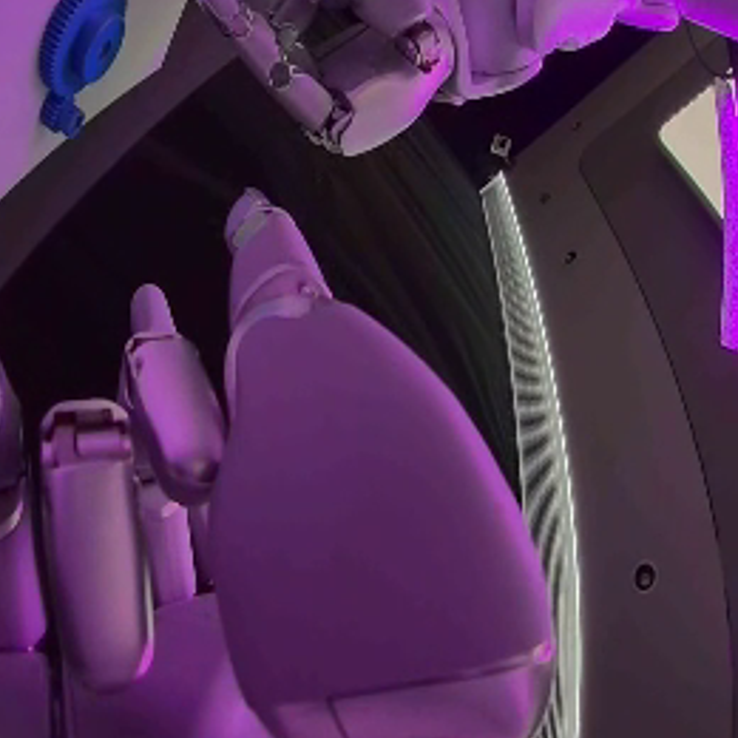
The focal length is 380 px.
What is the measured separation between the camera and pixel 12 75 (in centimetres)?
10.0

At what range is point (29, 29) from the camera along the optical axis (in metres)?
0.095

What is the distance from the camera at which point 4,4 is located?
0.072m

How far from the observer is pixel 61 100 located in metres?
0.139
